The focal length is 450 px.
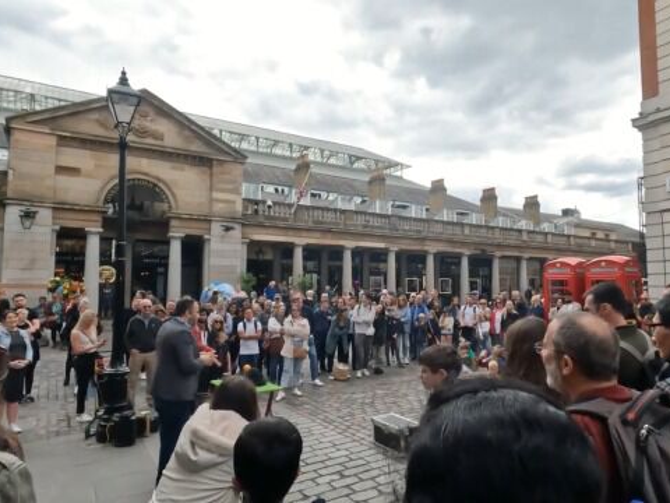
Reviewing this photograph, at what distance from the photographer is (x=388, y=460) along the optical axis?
5023mm

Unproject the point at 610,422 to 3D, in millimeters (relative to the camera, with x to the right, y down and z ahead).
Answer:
(947, 588, 1450)

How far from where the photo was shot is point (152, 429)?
23.1 ft

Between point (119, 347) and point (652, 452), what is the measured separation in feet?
23.7

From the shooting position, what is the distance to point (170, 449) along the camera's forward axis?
523 cm

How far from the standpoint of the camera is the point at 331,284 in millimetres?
28732

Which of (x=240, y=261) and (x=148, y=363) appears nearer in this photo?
(x=148, y=363)

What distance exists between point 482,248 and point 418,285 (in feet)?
17.7

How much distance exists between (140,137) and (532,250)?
1091 inches

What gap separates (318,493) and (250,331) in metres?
5.48

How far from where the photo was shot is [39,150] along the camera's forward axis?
63.4 ft

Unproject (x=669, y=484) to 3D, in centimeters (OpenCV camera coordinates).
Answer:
(101, 70, 126)

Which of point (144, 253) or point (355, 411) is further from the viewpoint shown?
point (144, 253)

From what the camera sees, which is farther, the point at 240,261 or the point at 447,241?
the point at 447,241

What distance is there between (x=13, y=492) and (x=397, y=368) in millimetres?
11103

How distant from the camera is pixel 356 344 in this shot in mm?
11394

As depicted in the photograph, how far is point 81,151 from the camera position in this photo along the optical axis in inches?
796

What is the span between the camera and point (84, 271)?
69.8ft

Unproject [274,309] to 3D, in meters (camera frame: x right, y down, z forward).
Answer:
(-1.40, 1.37, 10.68)

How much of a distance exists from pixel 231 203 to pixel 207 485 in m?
20.7

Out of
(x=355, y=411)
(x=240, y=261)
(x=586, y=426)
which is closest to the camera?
(x=586, y=426)

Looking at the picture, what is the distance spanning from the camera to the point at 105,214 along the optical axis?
69.1 feet

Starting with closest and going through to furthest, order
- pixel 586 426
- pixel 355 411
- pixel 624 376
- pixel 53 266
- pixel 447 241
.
pixel 586 426 < pixel 624 376 < pixel 355 411 < pixel 53 266 < pixel 447 241
